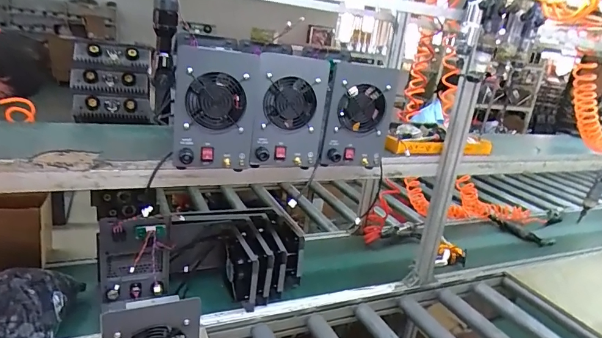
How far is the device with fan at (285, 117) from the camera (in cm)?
87.5
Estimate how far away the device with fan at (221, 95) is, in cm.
84.8
